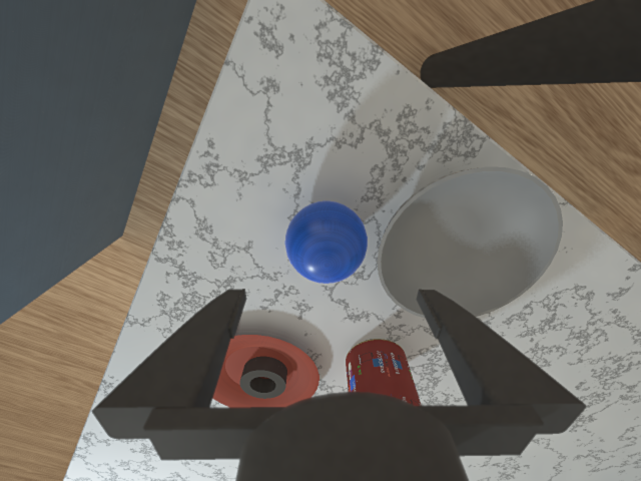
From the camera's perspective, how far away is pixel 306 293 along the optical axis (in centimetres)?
29.0

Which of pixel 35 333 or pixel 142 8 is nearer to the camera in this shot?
pixel 142 8

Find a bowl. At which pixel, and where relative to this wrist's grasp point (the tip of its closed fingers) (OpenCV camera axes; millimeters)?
(471, 239), offset (135, -28, 114)

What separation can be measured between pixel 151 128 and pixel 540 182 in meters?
1.035

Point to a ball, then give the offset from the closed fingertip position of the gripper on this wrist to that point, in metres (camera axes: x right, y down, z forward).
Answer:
[326,242], offset (-0.002, -0.026, 0.049)

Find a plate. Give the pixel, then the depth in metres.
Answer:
[265, 347], 0.323 metres

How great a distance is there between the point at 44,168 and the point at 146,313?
50.9cm

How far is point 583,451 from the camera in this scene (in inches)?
17.70

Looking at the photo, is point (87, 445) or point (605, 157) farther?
point (605, 157)

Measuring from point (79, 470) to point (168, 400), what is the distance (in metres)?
0.678

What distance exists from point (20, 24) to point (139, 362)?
19.99 inches

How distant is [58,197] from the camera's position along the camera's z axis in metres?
0.643

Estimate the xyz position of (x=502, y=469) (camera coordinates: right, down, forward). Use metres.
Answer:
(0.324, 0.408, 0.482)

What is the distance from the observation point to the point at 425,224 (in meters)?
0.246

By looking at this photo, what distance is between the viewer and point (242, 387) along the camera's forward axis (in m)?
0.332

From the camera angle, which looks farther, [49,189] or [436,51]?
[436,51]

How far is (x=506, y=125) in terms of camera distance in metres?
0.897

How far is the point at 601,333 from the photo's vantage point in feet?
1.038

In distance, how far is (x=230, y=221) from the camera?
250 millimetres

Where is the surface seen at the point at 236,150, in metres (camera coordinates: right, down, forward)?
(-0.068, -0.073, 0.219)
